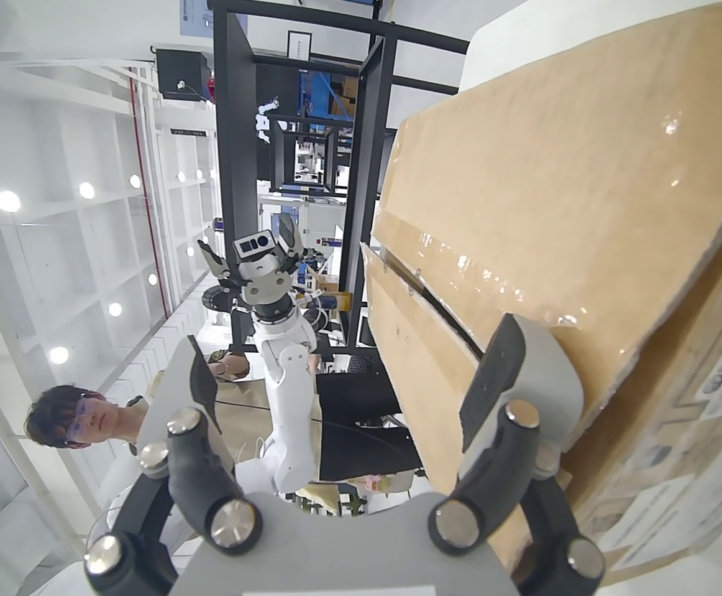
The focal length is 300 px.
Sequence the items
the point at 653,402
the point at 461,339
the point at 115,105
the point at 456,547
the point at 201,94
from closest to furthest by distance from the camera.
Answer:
the point at 456,547, the point at 653,402, the point at 461,339, the point at 201,94, the point at 115,105

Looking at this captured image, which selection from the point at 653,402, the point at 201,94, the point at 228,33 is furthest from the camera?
the point at 201,94

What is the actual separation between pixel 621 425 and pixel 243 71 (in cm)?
87.6

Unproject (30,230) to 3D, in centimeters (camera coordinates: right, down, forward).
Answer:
(-340.4, -69.5, 286.1)

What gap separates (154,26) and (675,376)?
3677 mm

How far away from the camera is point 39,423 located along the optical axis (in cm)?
87.1

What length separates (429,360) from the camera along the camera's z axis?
0.608 feet

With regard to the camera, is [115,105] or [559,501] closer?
[559,501]

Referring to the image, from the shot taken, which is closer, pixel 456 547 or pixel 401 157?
pixel 456 547

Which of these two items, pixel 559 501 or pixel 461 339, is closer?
pixel 559 501

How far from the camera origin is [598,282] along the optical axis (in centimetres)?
8.0

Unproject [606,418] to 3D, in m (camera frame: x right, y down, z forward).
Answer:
(0.075, 0.037, 0.089)

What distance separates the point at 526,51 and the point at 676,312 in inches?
16.98

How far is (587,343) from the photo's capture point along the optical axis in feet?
0.265

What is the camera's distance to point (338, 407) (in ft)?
3.037

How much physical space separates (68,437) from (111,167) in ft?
14.150

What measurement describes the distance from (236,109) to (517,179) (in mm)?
710

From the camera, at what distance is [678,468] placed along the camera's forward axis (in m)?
0.095

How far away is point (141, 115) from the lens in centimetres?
378.5

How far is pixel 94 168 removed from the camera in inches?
140.16

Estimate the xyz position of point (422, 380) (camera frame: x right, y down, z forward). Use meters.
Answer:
(0.039, 0.056, 0.196)

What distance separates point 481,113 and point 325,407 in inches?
35.54

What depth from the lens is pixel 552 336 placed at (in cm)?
8.5
